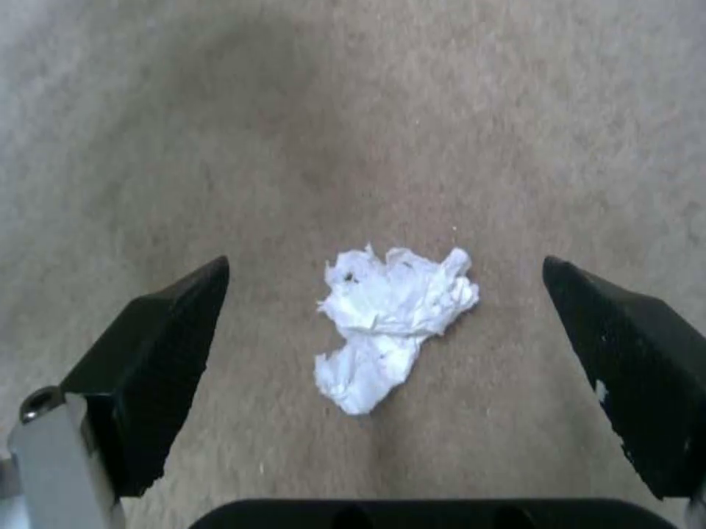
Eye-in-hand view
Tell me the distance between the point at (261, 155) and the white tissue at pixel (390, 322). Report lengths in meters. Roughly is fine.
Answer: 0.12 m
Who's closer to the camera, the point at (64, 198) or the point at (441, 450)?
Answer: the point at (441, 450)
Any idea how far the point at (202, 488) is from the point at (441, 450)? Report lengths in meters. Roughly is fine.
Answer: 0.12 m
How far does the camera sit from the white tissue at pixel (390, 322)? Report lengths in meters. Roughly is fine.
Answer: 0.18 m
